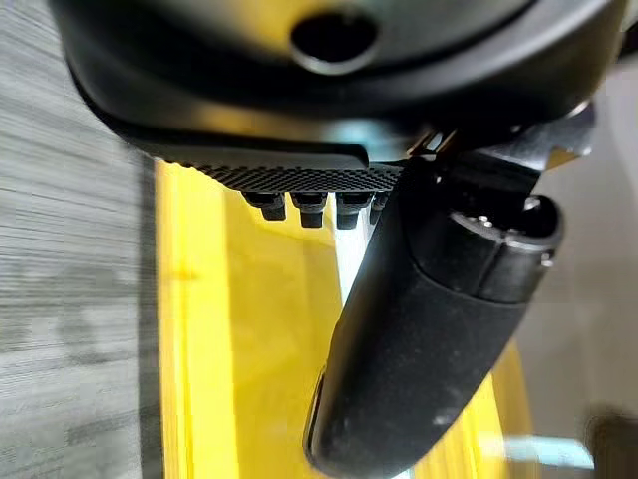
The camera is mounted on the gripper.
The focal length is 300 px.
> Could you check which is nearer to the camera, the surface at 311,457 or the surface at 88,188?
The surface at 311,457.
> What is the depth value of the surface at 367,358?
7.3cm.
> Between the surface at 193,29 and the surface at 306,442, which is further from where the shot was taken?
The surface at 306,442.
> Between the surface at 242,428 and the surface at 219,160, what's closest to the camera?
The surface at 219,160.
> Taking depth into account, what's the distance between the surface at 193,29 and the surface at 367,358?
7.1cm.
> Next, the distance between the surface at 306,442 and the surface at 219,160.
9.1cm.
> How far off is the surface at 311,457 from the surface at 242,428?
47.1cm.
